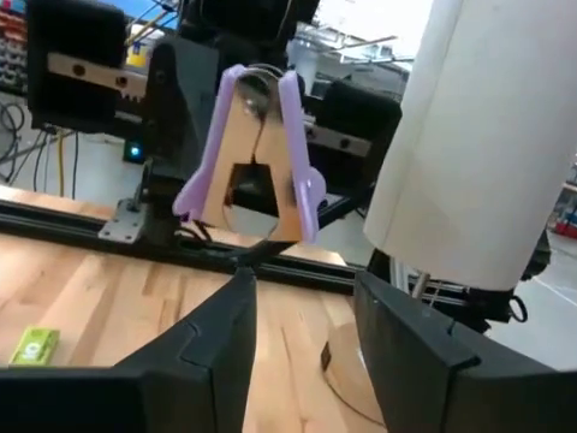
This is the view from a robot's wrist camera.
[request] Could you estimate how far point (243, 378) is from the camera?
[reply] About 85 millimetres
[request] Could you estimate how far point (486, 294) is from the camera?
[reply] About 713 millimetres
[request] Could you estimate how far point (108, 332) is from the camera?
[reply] About 399 millimetres
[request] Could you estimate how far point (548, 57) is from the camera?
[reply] About 286 millimetres
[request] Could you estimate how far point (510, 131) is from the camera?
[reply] About 302 millimetres
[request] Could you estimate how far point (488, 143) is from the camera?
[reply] About 308 millimetres
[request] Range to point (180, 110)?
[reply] About 168 millimetres
